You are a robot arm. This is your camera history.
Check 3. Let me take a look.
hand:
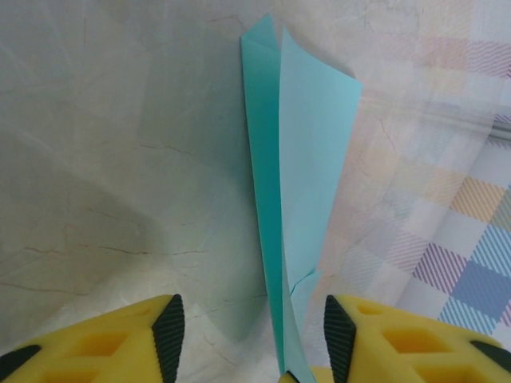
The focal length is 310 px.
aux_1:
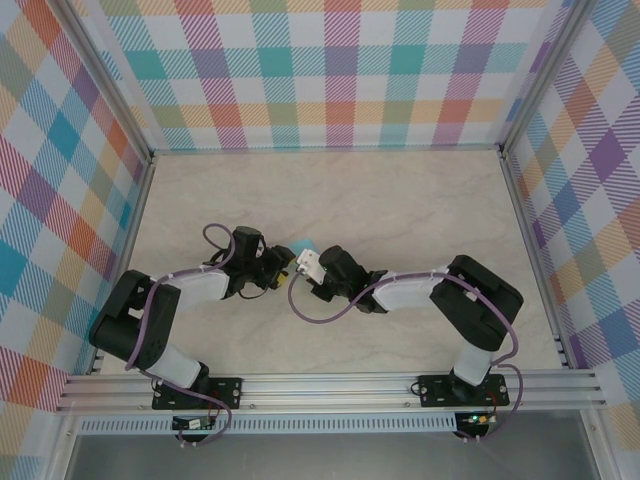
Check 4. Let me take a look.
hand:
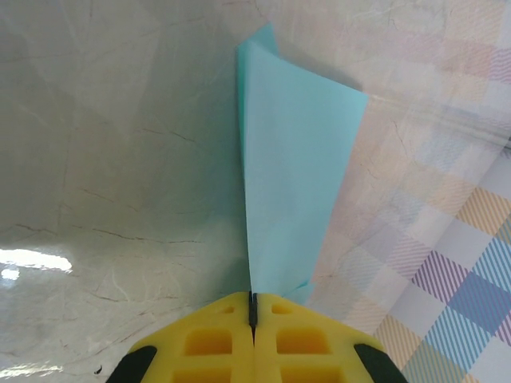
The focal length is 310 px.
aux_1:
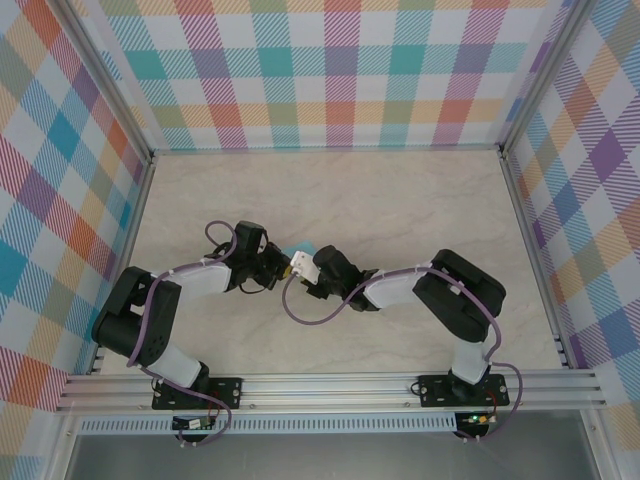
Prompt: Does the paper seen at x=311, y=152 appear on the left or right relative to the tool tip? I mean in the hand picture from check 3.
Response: right

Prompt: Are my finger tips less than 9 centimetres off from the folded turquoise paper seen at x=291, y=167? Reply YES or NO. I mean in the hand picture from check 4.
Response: YES

